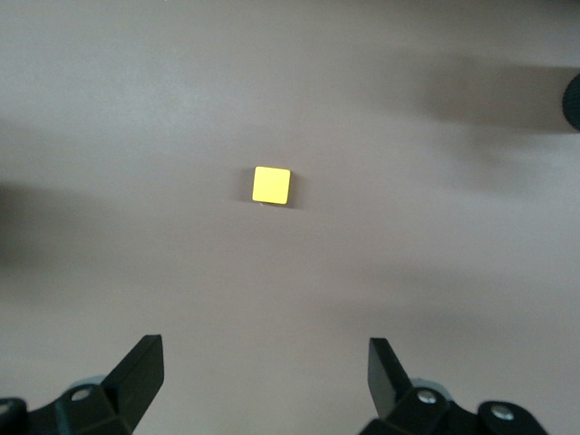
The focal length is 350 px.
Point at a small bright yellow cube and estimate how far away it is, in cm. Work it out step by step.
Location: (270, 180)
Endpoints: (253, 183), (288, 187)
Size in pixels = √((288 − 253)² + (187 − 183)²) = 35 px
Actual size ≈ 5.1 cm
Depth = focal length × actual size ÷ size in pixels = 350 × 5.1 ÷ 35 = 51.0 cm
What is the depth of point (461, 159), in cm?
54.4
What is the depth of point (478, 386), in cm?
59.6
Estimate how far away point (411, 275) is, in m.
0.57
